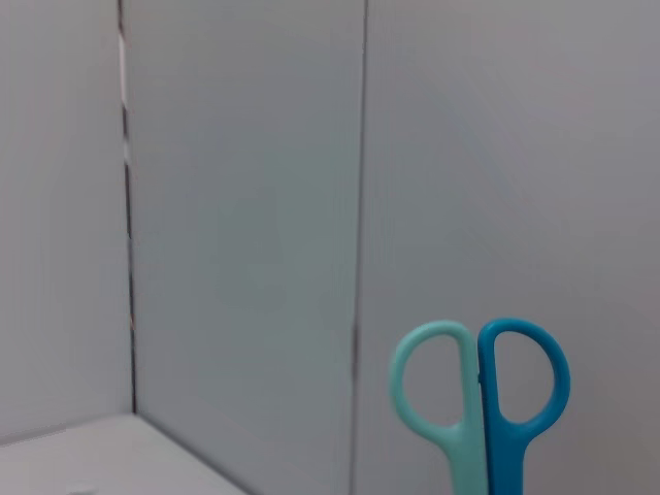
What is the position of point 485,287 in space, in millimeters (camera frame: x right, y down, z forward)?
(101, 26, 425)

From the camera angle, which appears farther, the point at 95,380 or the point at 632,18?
the point at 95,380

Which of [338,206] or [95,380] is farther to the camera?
[95,380]

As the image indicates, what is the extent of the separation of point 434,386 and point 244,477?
292 millimetres

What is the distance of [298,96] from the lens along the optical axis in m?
0.542

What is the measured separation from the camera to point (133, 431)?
2.557 feet

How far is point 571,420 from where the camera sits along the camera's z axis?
38.6 centimetres

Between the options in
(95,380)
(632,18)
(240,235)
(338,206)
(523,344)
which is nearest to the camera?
(632,18)

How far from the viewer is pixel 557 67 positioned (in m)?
0.372

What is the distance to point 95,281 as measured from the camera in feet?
2.577

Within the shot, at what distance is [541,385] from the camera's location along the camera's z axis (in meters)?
0.402

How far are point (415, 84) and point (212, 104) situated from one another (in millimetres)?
265

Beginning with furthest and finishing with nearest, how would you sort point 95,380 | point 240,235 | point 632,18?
point 95,380 → point 240,235 → point 632,18

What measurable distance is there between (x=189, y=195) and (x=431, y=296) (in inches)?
13.51

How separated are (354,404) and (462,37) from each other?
0.990ft

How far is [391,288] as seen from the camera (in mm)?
486

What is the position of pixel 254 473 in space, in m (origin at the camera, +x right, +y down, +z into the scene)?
(-0.085, 0.232, 0.647)

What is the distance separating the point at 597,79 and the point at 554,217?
3.24 inches

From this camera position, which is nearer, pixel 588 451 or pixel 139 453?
pixel 588 451

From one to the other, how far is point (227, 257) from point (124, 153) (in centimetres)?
23.8

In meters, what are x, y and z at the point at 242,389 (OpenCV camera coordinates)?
(-0.098, 0.146, 0.649)

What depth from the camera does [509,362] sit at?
0.418m

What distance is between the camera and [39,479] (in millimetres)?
665
